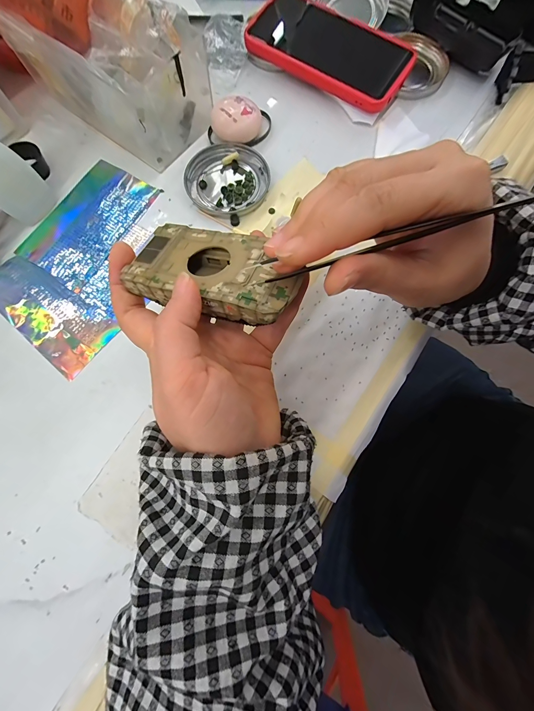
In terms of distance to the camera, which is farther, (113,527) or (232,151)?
(232,151)

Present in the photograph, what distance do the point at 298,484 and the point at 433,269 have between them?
0.402 ft

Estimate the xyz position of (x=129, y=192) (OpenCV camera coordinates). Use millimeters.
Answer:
(-133, -157, 285)

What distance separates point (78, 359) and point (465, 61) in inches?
19.42

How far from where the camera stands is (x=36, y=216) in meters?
0.275

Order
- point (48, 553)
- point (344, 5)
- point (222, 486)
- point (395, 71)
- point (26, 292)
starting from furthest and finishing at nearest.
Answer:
1. point (395, 71)
2. point (344, 5)
3. point (26, 292)
4. point (48, 553)
5. point (222, 486)

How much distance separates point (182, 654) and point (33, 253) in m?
0.317

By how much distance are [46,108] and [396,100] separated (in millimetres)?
364

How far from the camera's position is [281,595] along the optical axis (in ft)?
0.478

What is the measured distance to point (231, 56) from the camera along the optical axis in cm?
31.9

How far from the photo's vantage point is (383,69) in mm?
367

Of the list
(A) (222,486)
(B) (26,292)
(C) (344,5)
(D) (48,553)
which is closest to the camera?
(A) (222,486)

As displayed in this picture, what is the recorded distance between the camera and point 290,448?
0.139 metres

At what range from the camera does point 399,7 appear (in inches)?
13.65

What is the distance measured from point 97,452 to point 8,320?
0.141 metres

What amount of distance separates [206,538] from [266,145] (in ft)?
1.114

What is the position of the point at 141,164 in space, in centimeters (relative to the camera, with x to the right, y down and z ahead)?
(-12.4, -18.9, 29.3)

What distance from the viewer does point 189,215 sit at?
11.02 inches

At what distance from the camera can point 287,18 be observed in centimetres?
35.4

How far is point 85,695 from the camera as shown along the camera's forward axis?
0.637 ft

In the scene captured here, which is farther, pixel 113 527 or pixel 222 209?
pixel 222 209

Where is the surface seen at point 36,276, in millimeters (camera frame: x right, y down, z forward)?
(-204, -70, 262)

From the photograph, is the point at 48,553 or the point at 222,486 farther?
the point at 48,553
